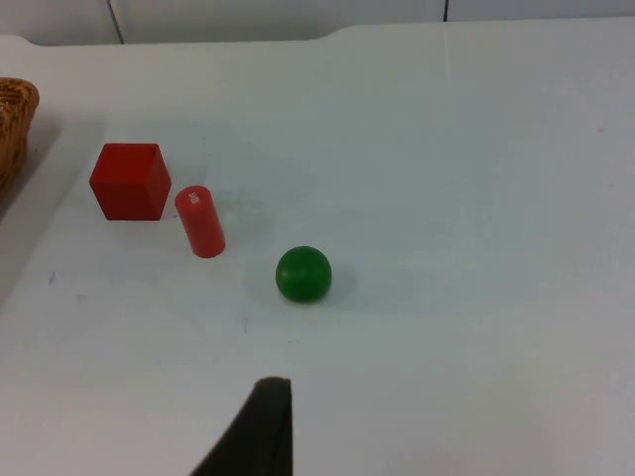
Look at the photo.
Smaller in real life: the green ball located at 303,272 or the red cube located at 131,182?
The green ball
Taking the green ball located at 303,272 as the fixed target, in which direction, right or left, must the red cube located at 131,182 travel within the frame?
Right
In the robot's view, is the cylinder located at 194,202 wider than 1.6 centimetres?
Yes
Express, in the camera's frame, the shift needed to bring the green ball located at 303,272 to the location of the cylinder located at 194,202: left/right, up/down, forward/back.
Left: 8.4 centimetres; up: 5.4 centimetres; forward: 1.6 centimetres
